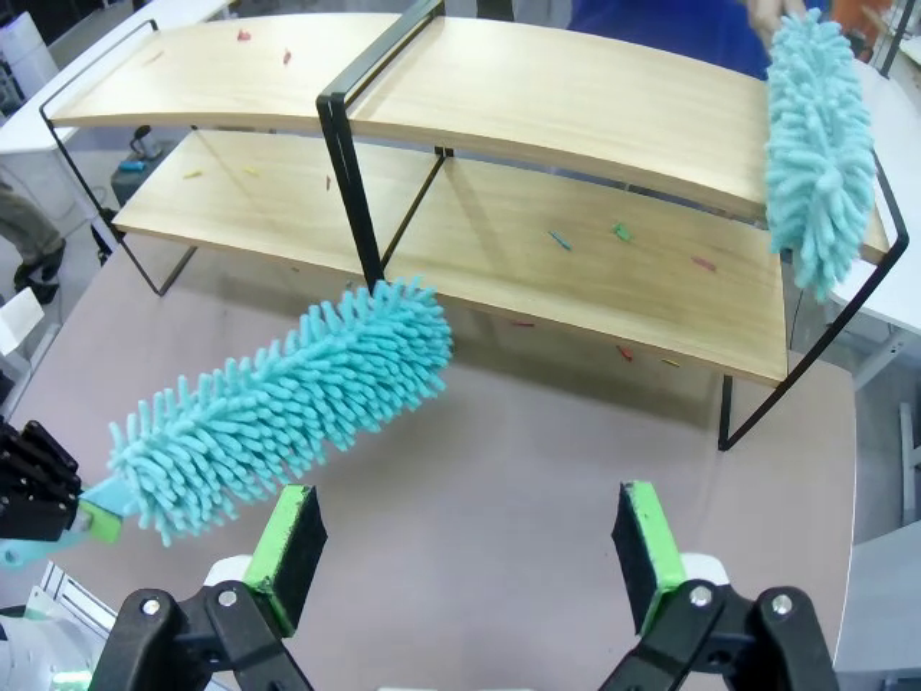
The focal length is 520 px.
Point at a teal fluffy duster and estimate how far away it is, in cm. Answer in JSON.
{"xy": [288, 412], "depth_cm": 34.7}
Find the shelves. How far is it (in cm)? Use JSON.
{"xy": [574, 101], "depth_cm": 33.3}
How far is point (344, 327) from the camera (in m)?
0.379
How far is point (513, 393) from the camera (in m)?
0.601
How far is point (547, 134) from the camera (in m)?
0.312
